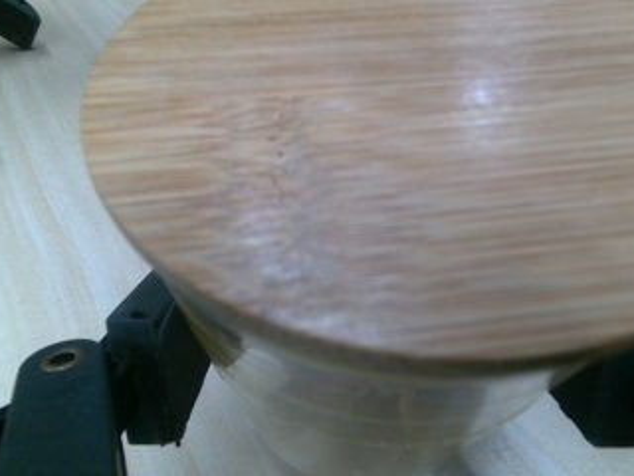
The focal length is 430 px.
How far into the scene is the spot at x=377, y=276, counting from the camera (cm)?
The camera is separated from the spot at x=377, y=276 by 4.0 centimetres.
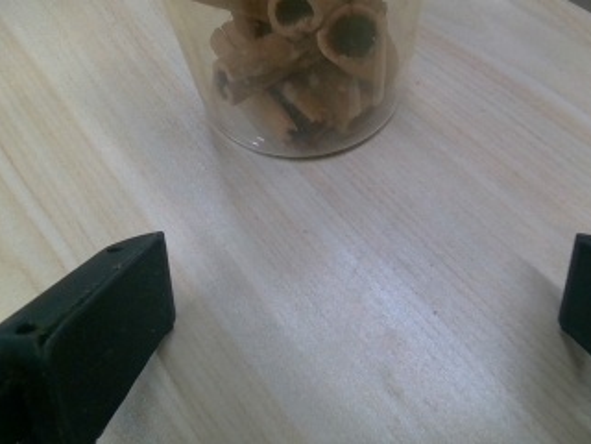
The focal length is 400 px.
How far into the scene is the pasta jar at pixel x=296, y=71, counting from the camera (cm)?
The camera is separated from the pasta jar at pixel x=296, y=71 by 9.6 centimetres.
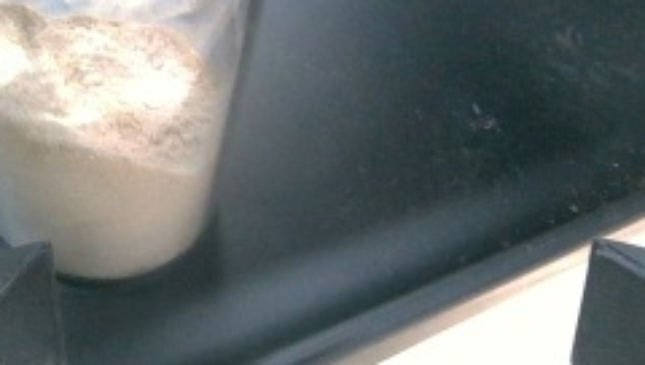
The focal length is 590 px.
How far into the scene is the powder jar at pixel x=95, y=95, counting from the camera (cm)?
The camera is separated from the powder jar at pixel x=95, y=95 by 8.9 centimetres.
